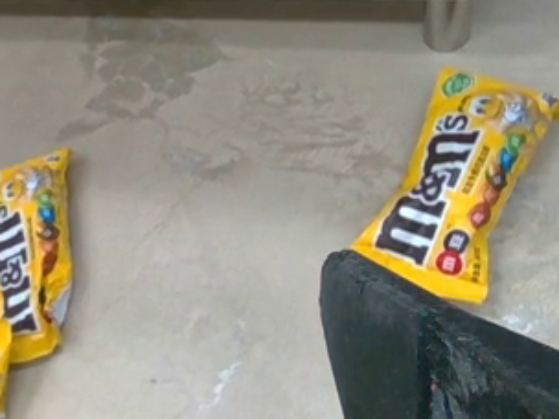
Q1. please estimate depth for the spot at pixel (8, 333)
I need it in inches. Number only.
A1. 15.4

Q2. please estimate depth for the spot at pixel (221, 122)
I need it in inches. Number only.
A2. 18.7

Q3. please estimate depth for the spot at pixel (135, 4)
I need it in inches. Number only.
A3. 21.0

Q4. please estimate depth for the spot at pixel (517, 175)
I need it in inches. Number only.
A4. 16.4

